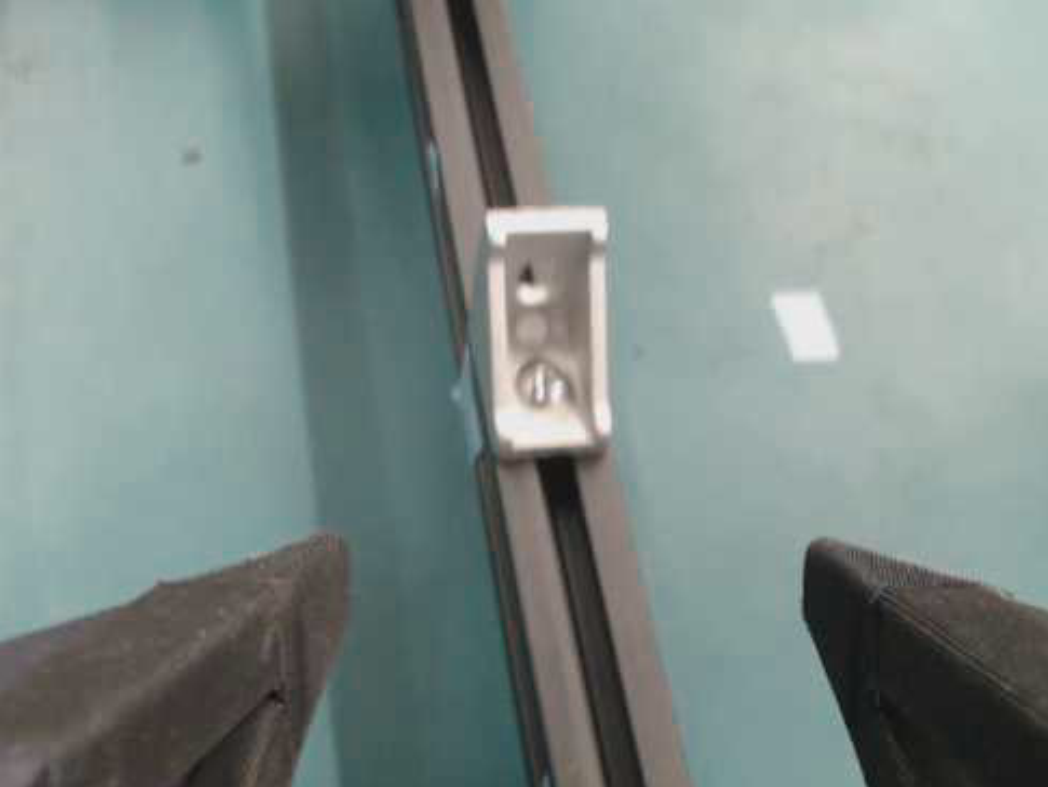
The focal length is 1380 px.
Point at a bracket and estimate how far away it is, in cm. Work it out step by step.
Pixel: (543, 331)
Edge pixels: (538, 206), (544, 456)
Apparent size = sqrt((544 - 538)**2 + (456 - 206)**2) = 250 px
Real size ~ 3.8 cm
Distance from the camera = focal length * real size / apparent size = 1380 * 3.8 / 250 = 21.0 cm
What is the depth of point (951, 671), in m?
0.115
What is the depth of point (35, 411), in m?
0.251
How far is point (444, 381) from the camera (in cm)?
26.6
